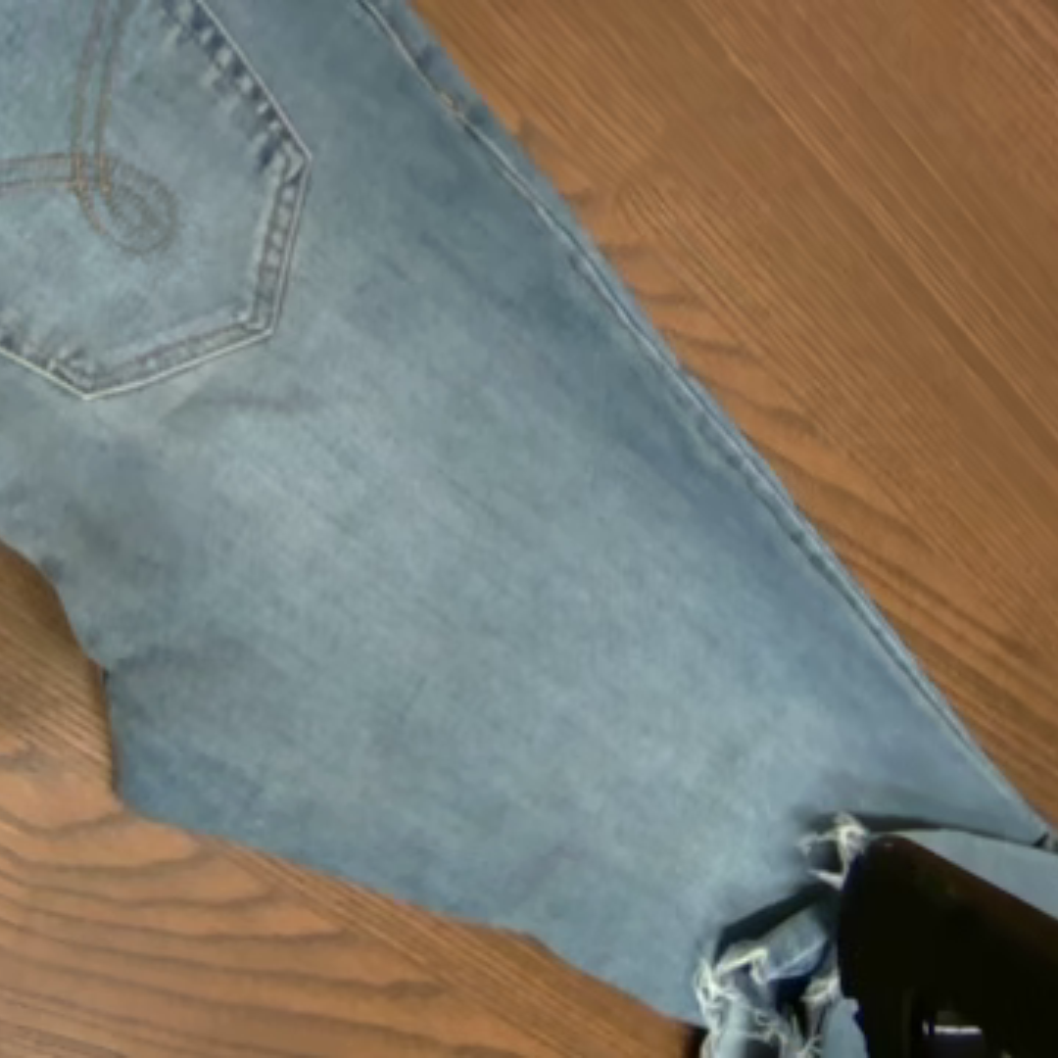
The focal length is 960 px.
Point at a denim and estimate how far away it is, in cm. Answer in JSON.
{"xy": [154, 251], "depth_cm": 31.2}
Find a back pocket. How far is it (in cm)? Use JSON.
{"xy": [30, 151], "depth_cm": 29.5}
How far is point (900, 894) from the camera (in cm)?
8.6
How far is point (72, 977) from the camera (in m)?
0.315
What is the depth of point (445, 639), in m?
0.358
